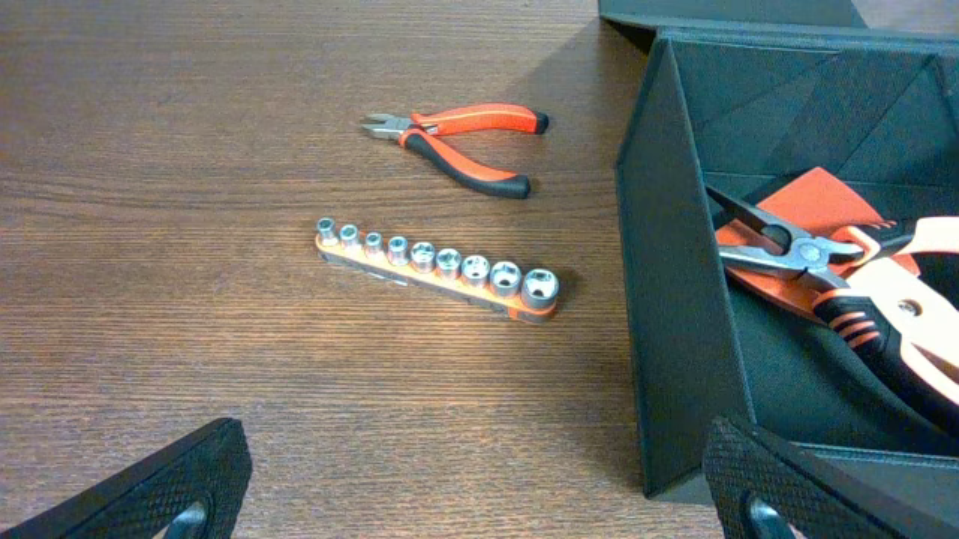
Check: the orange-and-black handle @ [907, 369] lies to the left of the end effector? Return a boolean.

false

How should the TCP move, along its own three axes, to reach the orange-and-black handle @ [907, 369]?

17.5 centimeters to the right / 5.1 centimeters down / 8.9 centimeters forward

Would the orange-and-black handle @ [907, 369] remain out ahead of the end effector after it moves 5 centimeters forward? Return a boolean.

true

